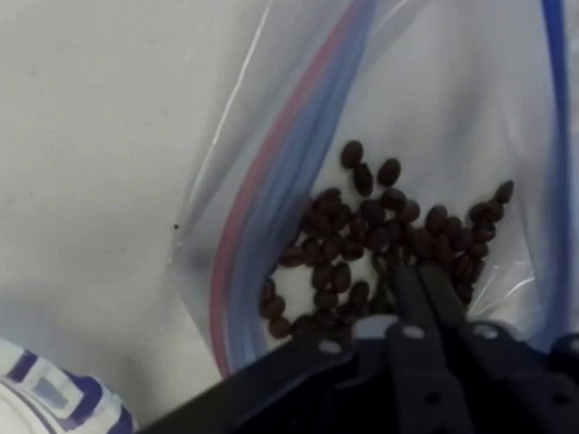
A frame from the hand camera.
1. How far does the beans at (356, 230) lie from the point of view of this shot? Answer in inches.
8.2
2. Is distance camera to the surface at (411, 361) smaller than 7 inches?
Yes
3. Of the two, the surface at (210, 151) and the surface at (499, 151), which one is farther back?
surface at (499, 151)
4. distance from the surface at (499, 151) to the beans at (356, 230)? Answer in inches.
2.7
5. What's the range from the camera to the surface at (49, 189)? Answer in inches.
6.5
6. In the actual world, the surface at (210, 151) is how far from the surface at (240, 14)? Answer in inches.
1.6
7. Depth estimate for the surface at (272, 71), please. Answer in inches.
7.1
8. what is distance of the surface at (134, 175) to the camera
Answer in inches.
6.8
